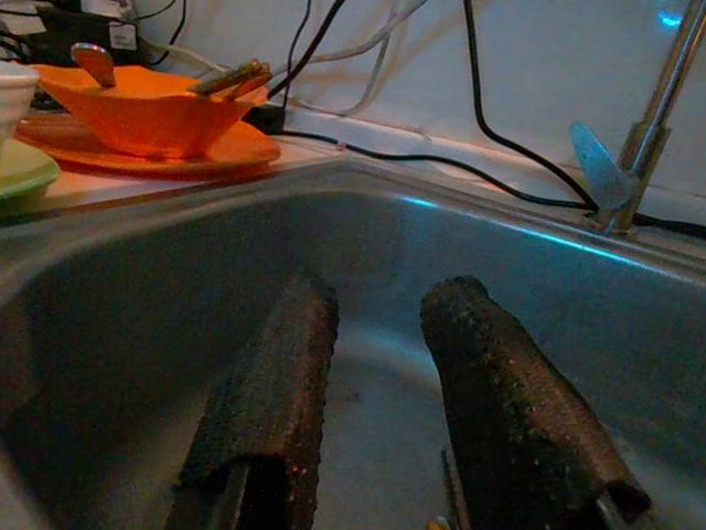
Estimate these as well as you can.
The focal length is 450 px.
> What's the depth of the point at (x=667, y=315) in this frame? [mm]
322 millimetres
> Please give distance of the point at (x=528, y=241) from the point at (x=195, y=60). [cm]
53.2 centimetres
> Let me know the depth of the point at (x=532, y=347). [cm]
7.3 centimetres
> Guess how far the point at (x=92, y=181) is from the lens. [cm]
31.1 centimetres
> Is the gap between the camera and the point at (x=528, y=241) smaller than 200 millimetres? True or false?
false
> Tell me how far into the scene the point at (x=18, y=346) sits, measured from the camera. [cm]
19.1 centimetres
